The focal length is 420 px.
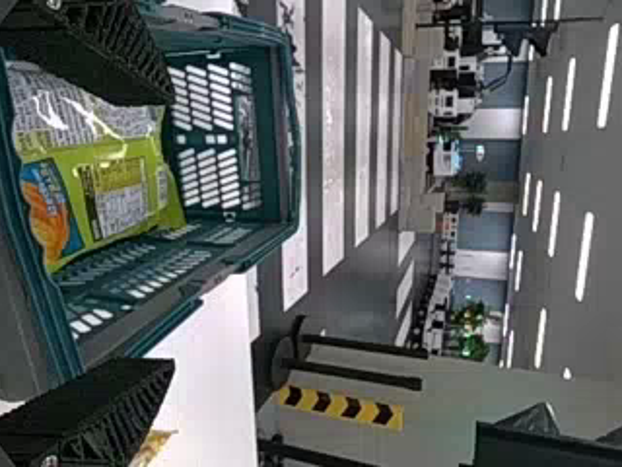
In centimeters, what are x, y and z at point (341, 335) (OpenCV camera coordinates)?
(29.2, 97.4, 401.4)

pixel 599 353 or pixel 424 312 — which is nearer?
pixel 599 353

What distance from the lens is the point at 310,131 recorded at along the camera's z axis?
2889 mm

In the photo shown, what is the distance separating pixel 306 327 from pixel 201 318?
2.536m

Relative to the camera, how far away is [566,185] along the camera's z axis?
23.319ft

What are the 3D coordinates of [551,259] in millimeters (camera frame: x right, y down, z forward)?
(4614, 506, 7820)

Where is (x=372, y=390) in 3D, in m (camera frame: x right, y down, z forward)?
(0.391, 0.995, 2.658)

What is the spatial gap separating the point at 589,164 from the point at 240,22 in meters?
6.857

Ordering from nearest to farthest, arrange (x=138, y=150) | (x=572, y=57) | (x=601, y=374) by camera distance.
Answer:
1. (x=138, y=150)
2. (x=601, y=374)
3. (x=572, y=57)

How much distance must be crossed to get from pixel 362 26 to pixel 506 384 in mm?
3268

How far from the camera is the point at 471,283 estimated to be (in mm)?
12567

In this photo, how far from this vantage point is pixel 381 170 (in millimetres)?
5093

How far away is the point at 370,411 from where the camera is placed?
245.0 cm

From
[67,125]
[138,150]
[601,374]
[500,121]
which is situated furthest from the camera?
[500,121]

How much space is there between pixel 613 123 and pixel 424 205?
304.5 centimetres

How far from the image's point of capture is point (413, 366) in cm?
303.8

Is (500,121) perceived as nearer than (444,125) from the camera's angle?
No

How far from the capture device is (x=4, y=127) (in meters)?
0.170

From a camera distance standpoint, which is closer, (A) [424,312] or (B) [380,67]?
(B) [380,67]

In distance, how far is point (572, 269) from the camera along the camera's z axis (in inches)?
247.12

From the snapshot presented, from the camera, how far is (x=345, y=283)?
4.022 metres

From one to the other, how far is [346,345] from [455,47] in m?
7.389

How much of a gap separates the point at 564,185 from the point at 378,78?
4.677 m
